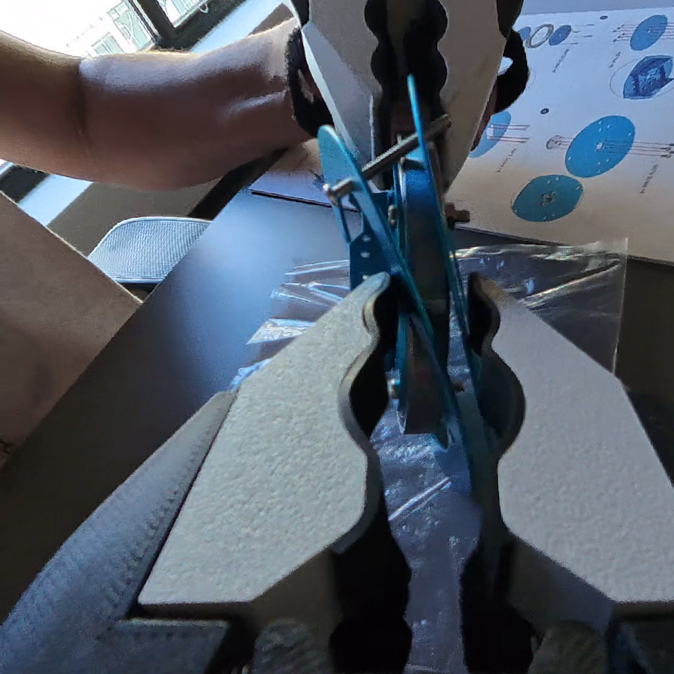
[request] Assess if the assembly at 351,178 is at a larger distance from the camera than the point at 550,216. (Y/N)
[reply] N
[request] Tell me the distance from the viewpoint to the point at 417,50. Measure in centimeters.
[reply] 21.6 cm
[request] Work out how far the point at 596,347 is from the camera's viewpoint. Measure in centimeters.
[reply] 20.4 cm
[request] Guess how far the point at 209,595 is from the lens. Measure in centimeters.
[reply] 6.8 cm
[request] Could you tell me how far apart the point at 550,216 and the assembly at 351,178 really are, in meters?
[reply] 0.152 m
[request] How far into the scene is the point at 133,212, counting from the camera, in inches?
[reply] 73.3 in
